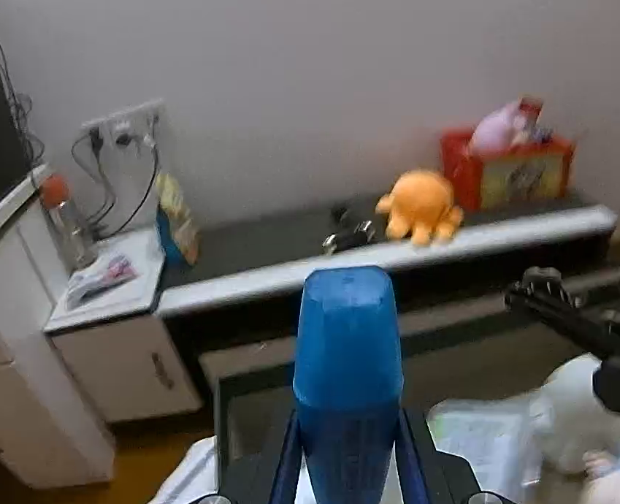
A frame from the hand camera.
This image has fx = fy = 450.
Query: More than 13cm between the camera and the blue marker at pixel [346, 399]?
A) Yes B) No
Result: B
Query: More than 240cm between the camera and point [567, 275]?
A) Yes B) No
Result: B
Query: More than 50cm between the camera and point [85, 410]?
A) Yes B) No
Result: A
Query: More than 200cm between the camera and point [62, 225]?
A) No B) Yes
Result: A
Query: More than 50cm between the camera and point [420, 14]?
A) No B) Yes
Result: B
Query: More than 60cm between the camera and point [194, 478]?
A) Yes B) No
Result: B
